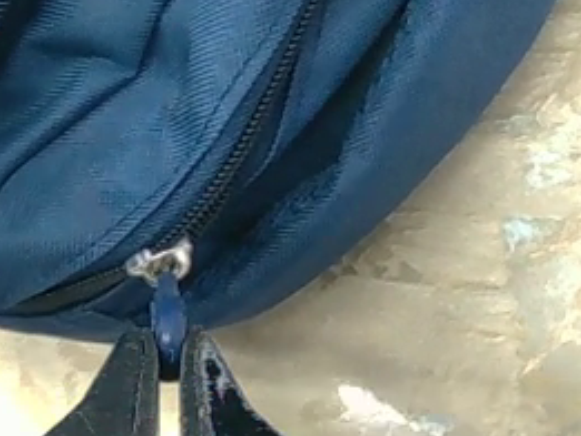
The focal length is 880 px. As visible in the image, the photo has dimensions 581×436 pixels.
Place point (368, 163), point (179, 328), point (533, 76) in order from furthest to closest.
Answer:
point (533, 76) → point (368, 163) → point (179, 328)

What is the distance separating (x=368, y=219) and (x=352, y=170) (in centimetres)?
1.9

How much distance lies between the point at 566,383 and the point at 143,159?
0.117 metres

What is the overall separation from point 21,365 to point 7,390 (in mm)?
11

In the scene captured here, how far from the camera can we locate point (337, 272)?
24.2cm

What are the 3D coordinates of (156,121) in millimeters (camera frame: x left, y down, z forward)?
(25, -18, 164)

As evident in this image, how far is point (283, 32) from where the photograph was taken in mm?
154

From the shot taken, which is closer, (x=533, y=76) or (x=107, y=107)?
(x=107, y=107)

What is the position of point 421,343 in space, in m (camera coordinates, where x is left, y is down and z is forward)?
(-0.033, 0.033, 0.232)

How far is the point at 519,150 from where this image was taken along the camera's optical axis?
0.222m

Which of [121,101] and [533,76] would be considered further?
[533,76]

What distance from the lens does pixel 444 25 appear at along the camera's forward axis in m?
0.168

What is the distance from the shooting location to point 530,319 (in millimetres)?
220

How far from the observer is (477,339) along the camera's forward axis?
22.5cm

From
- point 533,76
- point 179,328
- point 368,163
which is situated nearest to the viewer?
point 179,328

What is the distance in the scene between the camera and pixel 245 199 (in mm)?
179

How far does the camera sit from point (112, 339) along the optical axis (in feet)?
0.680

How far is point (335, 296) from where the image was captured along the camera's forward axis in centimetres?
24.3

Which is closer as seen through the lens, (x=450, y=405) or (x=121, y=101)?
(x=121, y=101)

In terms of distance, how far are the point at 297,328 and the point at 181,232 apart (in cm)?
8.8

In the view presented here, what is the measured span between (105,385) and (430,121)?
9.5cm

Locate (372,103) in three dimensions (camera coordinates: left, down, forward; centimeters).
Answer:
(-1.6, -2.2, 17.5)

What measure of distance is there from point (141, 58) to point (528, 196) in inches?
4.10
